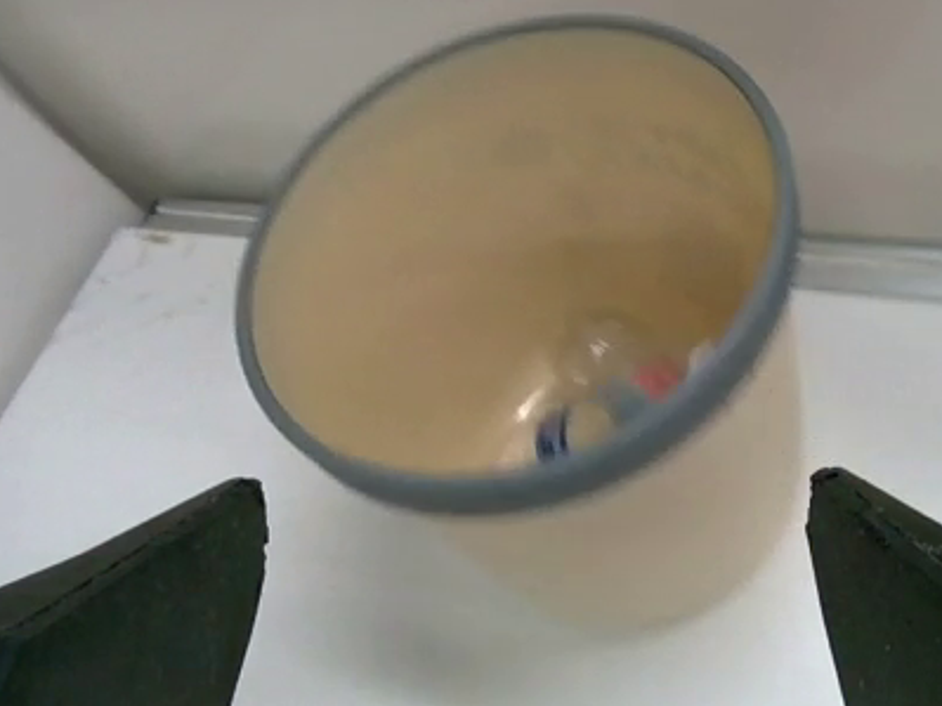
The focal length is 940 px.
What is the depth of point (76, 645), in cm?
9.2
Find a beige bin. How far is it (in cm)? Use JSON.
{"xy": [567, 171], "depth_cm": 50.8}
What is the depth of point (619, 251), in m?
0.559
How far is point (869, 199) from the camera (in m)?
0.595
